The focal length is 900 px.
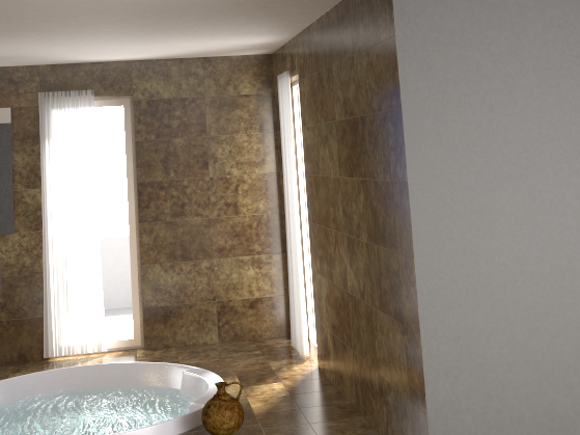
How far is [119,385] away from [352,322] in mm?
1801

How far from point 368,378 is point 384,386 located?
1.12 feet

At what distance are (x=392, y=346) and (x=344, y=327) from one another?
111cm

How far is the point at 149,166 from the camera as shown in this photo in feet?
26.0

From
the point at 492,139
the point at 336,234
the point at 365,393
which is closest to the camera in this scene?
the point at 492,139

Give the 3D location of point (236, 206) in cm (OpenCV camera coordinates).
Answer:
(-48, -11, 809)

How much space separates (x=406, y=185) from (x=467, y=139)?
378 millimetres

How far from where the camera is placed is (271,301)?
8.19 metres

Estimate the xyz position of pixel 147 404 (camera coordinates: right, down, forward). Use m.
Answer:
(-0.90, 1.16, 6.02)

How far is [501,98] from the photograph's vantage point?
4434mm

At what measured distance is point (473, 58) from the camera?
440 cm

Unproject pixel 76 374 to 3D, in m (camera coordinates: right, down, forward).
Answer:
(-1.50, 1.07, 6.58)

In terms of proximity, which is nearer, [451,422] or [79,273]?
[451,422]

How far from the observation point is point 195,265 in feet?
26.4

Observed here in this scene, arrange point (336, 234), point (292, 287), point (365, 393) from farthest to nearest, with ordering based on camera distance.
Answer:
1. point (292, 287)
2. point (336, 234)
3. point (365, 393)

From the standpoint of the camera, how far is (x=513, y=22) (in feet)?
14.5

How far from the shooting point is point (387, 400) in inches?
202

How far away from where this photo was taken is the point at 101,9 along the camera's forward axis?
16.7 feet

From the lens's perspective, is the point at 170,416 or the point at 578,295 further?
the point at 170,416

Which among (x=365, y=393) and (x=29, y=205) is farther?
(x=29, y=205)

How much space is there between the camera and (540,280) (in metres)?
4.52

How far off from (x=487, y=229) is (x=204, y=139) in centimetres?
400

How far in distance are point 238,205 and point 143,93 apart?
1294 mm
